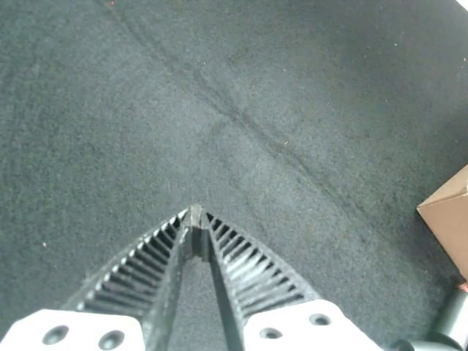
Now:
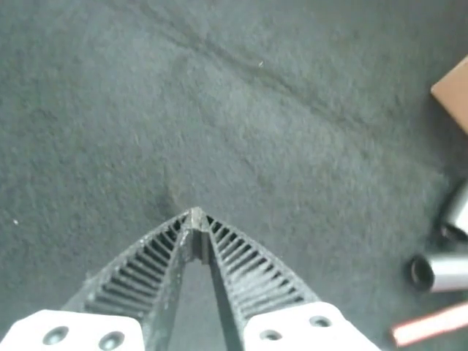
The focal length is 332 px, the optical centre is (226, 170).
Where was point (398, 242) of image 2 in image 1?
[383, 328]
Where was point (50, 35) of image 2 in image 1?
[111, 81]
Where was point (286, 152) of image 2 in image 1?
[296, 225]
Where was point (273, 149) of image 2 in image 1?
[285, 220]
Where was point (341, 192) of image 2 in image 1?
[339, 271]
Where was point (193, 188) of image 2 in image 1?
hidden
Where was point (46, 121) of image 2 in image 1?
[93, 155]
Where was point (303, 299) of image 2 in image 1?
on the gripper
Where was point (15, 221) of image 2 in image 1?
[44, 244]
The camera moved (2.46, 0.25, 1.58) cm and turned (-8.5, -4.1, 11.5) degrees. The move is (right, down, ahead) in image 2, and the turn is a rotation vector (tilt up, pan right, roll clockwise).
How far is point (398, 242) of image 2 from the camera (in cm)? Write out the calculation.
Same point in image 1: (383, 328)
Lens distortion: small
Corrected for the turn = (383, 328) rotated by (8.5, 4.1, -11.5) degrees = (428, 241)
Disparity in x = 428 - 398 = 30 px
Pixels from centre = 428 - 226 = 202 px
Depth = (focal length * move right - pixels from centre * move ahead) / disparity = (332 * 2.46 - 202 * 1.58) / 30 = (816.72 - 319.16) / 30 = 497.56 / 30 = 16.6 cm
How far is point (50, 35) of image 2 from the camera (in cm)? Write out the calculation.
Same point in image 1: (111, 81)
Lens distortion: small
Corrected for the turn = (111, 81) rotated by (8.5, 4.1, -11.5) degrees = (112, 52)
Disparity in x = 112 - 50 = 62 px
Pixels from centre = 112 - 226 = -114 px
Depth = (focal length * move right - pixels from centre * move ahead) / disparity = (332 * 2.46 - (-114) * 1.58) / 62 = (816.72 - (-180.12)) / 62 = 996.84 / 62 = 16.1 cm
